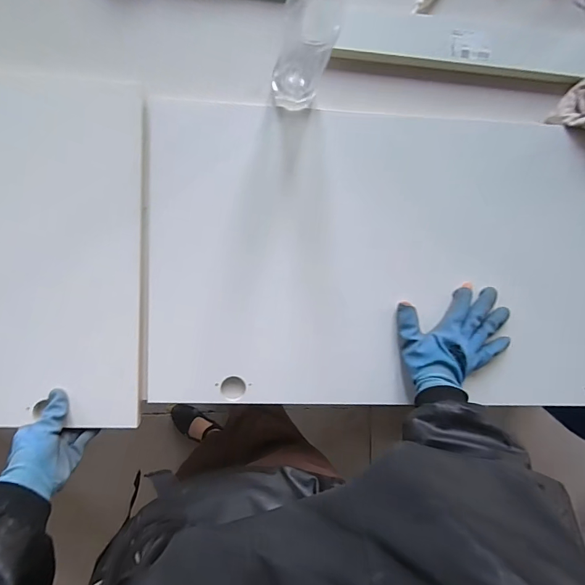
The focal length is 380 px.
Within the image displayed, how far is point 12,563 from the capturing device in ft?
1.064

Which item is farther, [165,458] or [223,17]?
[165,458]

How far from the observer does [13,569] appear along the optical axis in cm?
32.2

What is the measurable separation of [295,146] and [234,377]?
0.336 m

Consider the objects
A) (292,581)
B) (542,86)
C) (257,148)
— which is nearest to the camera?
(292,581)

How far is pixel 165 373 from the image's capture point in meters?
0.518

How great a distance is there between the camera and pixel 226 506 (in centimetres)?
40.0

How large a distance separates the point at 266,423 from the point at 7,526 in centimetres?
47.7

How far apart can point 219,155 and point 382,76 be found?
11.96 inches

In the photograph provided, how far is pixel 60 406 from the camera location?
47.8 cm

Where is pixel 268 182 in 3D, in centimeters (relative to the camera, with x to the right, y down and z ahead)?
(-3.7, -15.2, 54.1)

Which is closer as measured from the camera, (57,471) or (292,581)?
(292,581)

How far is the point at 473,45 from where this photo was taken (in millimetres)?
589

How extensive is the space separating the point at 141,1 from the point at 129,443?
1.159m

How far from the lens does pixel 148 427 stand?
48.47 inches

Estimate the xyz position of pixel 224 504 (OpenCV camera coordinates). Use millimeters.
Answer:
(-76, 236, 403)

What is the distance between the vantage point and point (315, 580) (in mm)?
209

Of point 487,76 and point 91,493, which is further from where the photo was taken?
point 91,493

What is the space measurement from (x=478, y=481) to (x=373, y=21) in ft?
1.962

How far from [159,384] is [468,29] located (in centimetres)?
67.7

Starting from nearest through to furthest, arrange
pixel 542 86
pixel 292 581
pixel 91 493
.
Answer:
pixel 292 581, pixel 542 86, pixel 91 493

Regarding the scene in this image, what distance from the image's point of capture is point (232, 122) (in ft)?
1.719

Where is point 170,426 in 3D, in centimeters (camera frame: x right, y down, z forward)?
(-42.7, 46.6, 125.6)
